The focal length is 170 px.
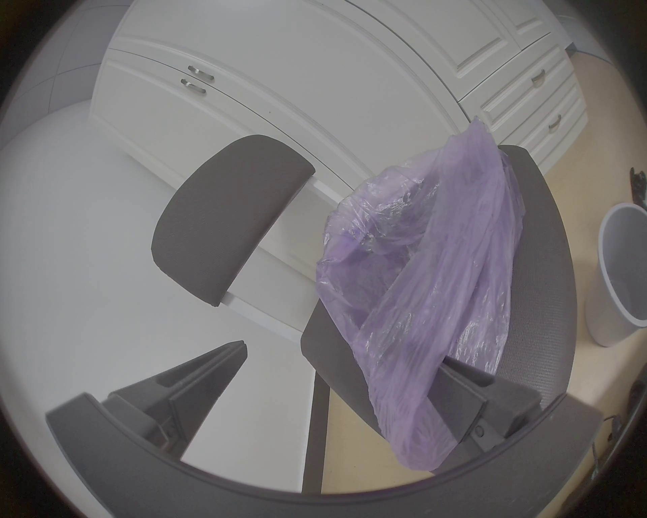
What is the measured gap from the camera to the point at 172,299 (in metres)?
0.520

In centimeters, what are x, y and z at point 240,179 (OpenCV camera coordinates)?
(-17.0, -16.5, 31.8)

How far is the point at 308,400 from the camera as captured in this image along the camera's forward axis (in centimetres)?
62.2

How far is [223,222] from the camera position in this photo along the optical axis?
0.970 ft

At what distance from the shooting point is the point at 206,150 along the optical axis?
0.431 metres

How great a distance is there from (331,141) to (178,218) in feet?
1.328

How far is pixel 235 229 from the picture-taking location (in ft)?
0.994

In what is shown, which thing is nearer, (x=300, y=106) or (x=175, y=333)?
(x=300, y=106)

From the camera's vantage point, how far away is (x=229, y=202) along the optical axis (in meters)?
0.304

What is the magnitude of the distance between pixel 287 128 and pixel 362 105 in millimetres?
204

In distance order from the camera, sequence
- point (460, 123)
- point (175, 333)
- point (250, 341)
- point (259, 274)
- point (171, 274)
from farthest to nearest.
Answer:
point (259, 274) → point (250, 341) → point (175, 333) → point (460, 123) → point (171, 274)

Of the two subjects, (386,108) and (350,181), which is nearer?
(386,108)

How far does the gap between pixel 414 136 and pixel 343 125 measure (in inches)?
7.64

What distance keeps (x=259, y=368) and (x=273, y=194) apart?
639 mm

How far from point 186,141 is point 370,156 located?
1.915 feet

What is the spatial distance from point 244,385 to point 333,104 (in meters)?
0.925

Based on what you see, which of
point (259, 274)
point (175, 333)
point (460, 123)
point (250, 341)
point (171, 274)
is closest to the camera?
point (171, 274)

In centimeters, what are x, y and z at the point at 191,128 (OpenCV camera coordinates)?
(-41.2, -40.8, 38.1)

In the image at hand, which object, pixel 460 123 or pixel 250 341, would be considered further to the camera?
pixel 250 341

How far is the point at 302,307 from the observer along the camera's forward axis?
2.962 ft

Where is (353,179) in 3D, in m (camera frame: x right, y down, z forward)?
(0.087, -0.233, 0.475)

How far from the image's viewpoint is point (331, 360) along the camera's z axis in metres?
0.223

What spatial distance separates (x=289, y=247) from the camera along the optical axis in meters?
0.656
